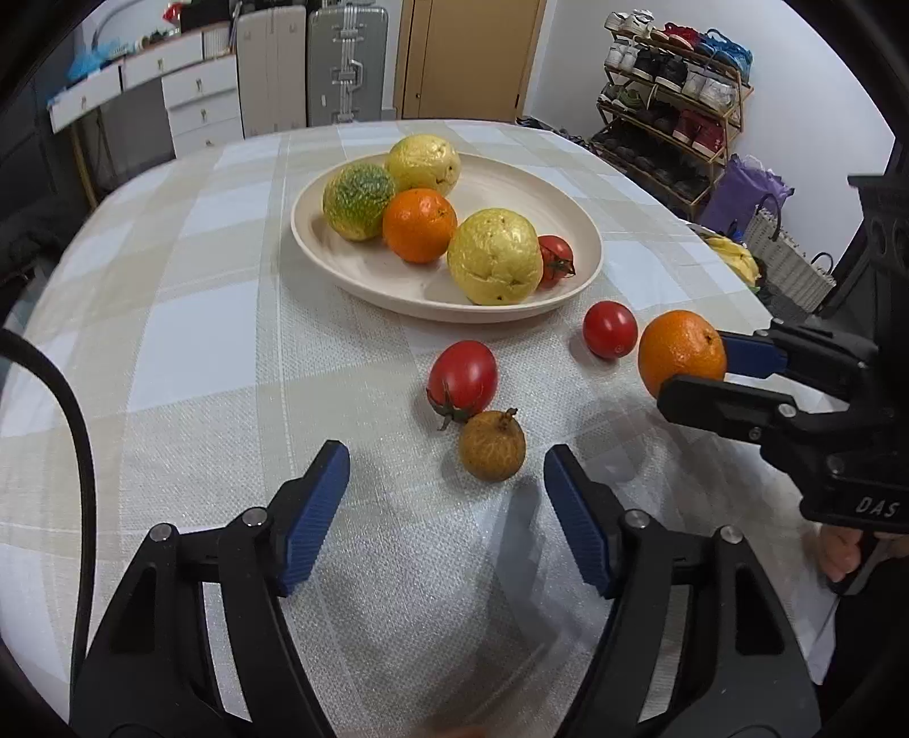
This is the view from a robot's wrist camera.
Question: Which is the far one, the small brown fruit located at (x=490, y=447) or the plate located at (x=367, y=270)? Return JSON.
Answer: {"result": "plate"}

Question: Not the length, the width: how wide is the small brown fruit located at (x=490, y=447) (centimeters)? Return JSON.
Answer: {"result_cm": 2.3}

